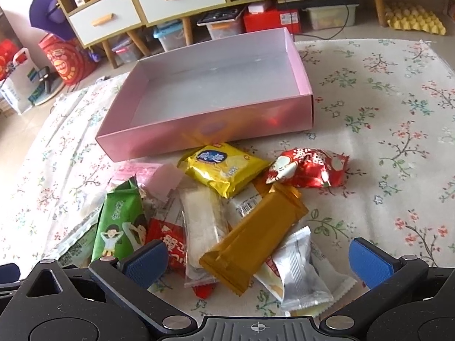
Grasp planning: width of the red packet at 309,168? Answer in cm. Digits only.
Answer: 3.8
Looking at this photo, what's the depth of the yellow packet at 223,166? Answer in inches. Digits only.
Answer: 10.5
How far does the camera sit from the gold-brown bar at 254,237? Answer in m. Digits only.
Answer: 0.213
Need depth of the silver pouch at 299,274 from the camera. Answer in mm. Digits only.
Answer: 191
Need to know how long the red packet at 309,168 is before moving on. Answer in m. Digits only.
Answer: 0.072
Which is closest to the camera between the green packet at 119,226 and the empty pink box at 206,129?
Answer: green packet
